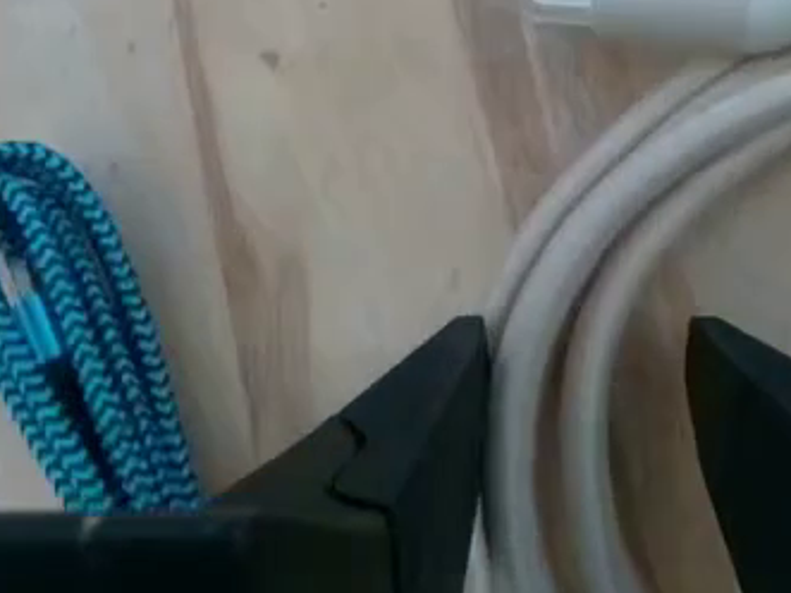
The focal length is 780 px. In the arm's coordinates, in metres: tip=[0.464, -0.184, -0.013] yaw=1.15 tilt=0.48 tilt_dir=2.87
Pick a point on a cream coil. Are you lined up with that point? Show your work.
Cream coil: at (577, 417)
Where the gripper would land: (582, 344)
Error right in the image ≈ -0.002 m
Error up in the image ≈ -0.008 m
Image right, in the arm's axes = (cos(yaw), sin(yaw)) = (cos(1.15), sin(1.15)) = (0.408, 0.913)
Image up, in the arm's axes = (-sin(yaw), cos(yaw)) = (-0.913, 0.408)
Move = error right · image right + error up · image up = -0.002 · (0.408, 0.913) + (-0.008) · (-0.913, 0.408) = (0.006, -0.005) m
New position = tip + move = (0.464, -0.184) + (0.006, -0.005) = (0.470, -0.189) m
Distance to move = √(0.006² + (-0.005)²) = 0.008 m
Lined up (within 0.02 m)? 0.008 < 0.02, so yes
